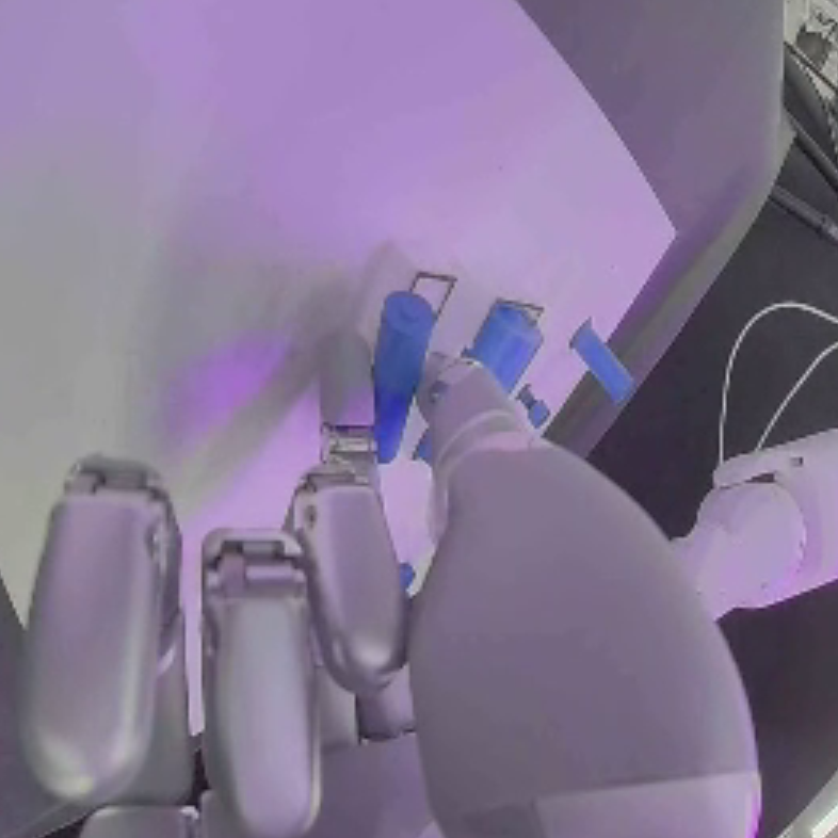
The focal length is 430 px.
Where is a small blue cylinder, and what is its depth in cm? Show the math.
Location: (510, 337)
Endpoints: (480, 326), (530, 360)
Size in pixels = sqrt((530 - 480)^2 + (360 - 326)^2) = 60 px
Physical size: about 2.2 cm
Distance = focal length * physical size / size in pixels = 430 * 2.2 / 60 = 15.8 cm
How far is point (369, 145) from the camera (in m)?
0.094
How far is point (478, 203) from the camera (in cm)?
13.3
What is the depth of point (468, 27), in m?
0.086
